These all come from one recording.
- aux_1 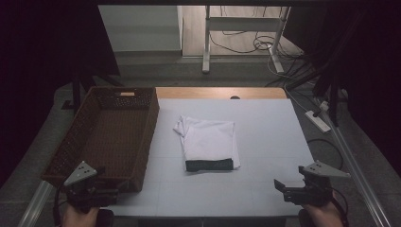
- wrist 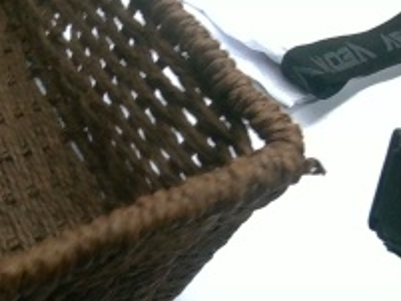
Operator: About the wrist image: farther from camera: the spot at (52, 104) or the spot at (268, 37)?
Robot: spot at (268, 37)
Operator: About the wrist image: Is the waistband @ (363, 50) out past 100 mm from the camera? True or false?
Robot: True.
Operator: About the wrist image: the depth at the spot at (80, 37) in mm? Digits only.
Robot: 202
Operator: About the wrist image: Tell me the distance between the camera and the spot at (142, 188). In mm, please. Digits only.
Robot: 184
